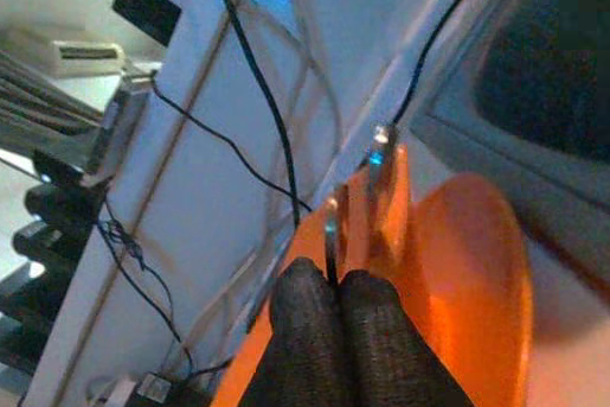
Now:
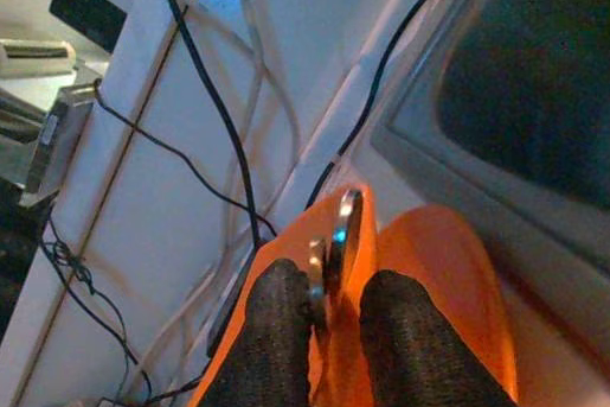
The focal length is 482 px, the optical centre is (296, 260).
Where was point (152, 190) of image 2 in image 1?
[200, 174]
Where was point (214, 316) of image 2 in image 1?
[254, 297]
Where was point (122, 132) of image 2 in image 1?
[175, 119]
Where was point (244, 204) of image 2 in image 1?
[287, 189]
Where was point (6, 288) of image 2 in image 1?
[63, 267]
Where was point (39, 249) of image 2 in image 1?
[95, 229]
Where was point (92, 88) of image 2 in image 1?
[149, 78]
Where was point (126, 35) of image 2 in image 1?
[180, 28]
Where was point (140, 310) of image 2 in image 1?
[185, 289]
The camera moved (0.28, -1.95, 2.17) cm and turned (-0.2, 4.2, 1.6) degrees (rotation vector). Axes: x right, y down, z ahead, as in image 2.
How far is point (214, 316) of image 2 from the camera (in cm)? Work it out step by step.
In image 1: (254, 297)
Lens distortion: small
Without the rotation = (254, 297) rotated by (0.2, -4.2, -1.6) degrees = (219, 297)
Parallax in y = 297 − 316 = -19 px
Pixels from centre = 297 − 260 = 37 px
Depth = (focal length × move down − pixels from centre × move ahead) ÷ parallax = (482 × (-1.95) − 37 × 2.17) ÷ (-19) = (-939.9 − 80.29) ÷ (-19) = -1020.19 ÷ (-19) = 53.7 cm
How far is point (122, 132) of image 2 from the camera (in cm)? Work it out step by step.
In image 1: (175, 119)
Lens distortion: small
Without the rotation = (175, 119) rotated by (0.2, -4.2, -1.6) degrees = (132, 118)
Parallax in y = 118 − 132 = -14 px
Pixels from centre = 118 − 260 = -142 px
Depth = (focal length × move down − pixels from centre × move ahead) ÷ parallax = (482 × (-1.95) − (-142) × 2.17) ÷ (-14) = (-939.9 − (-308.14)) ÷ (-14) = -631.76 ÷ (-14) = 45.1 cm
